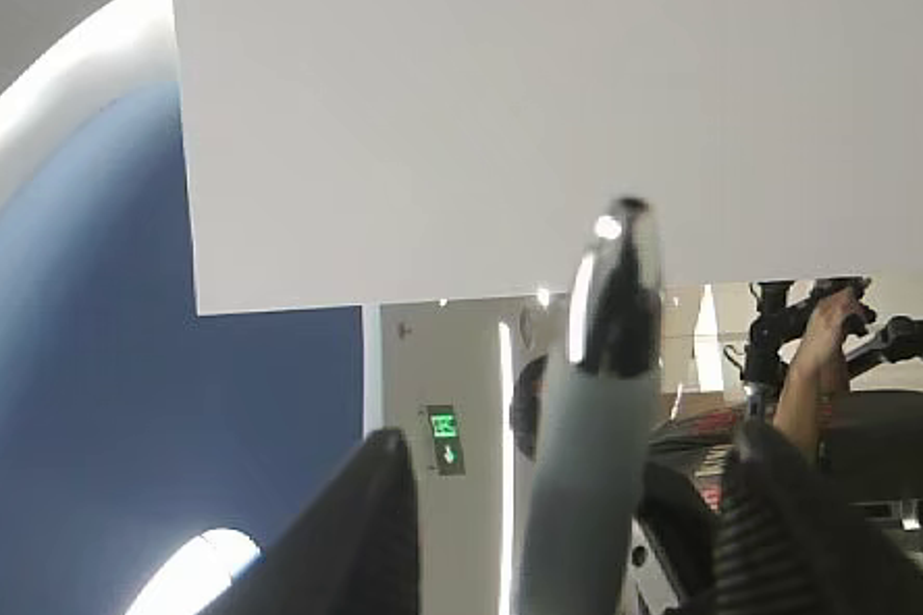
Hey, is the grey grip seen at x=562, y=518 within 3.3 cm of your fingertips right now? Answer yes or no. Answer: Yes
